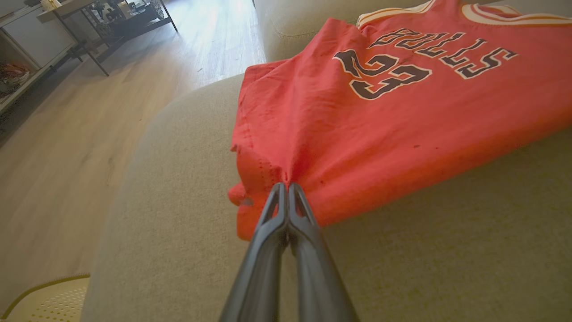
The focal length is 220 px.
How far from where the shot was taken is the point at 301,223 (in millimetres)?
80

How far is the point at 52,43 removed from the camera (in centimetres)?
172.7

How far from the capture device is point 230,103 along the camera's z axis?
12.01 inches

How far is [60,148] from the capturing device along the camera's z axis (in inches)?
43.20

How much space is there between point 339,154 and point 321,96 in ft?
0.221

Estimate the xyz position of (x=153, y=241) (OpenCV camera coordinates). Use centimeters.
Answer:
(-11.9, 7.9, 19.5)

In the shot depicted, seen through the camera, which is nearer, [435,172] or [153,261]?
[435,172]

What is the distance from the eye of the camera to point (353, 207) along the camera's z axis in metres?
0.129

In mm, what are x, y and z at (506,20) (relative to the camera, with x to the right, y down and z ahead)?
(260, -158, 239)

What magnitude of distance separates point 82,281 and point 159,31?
226.5 cm

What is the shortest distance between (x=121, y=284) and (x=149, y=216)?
61 millimetres

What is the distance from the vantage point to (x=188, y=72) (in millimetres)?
1316

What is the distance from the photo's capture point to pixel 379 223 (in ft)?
0.501

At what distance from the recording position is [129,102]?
124.1cm

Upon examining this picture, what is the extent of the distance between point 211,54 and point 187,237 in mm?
1470

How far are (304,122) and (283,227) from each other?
11.2 centimetres

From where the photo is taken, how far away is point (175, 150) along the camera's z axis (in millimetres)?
272

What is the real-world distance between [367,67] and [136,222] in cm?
29.3

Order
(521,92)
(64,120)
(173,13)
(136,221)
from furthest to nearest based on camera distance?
(173,13) > (64,120) > (136,221) > (521,92)

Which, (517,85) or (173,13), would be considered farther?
(173,13)

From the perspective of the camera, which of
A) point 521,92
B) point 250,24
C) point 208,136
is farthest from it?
point 250,24

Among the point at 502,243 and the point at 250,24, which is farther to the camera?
the point at 250,24

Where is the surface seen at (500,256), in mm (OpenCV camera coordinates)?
(132, 62, 127)
